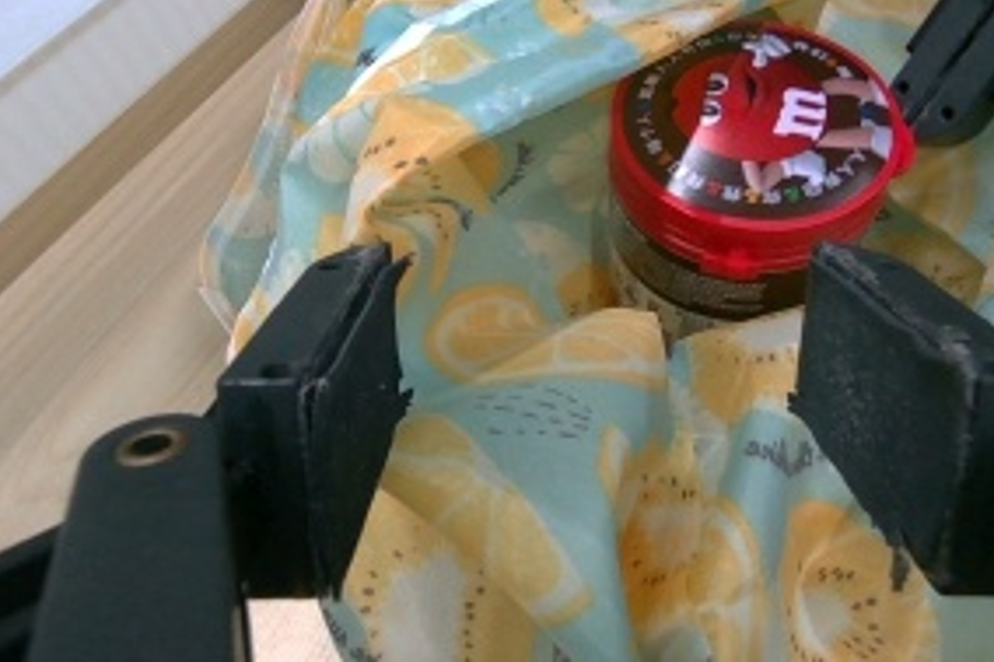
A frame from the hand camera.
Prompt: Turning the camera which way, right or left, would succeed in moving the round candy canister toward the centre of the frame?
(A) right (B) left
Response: A

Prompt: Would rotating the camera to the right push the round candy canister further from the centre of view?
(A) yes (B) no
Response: B

